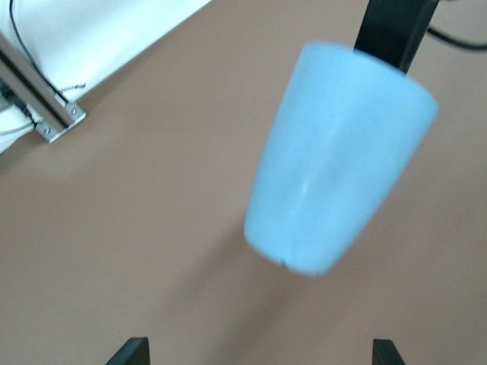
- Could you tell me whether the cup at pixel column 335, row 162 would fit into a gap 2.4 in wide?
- Nope.
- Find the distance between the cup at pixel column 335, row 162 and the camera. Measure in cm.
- I'd estimate 26.6 cm.
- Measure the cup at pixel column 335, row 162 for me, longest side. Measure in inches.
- 6.3 in, roughly.
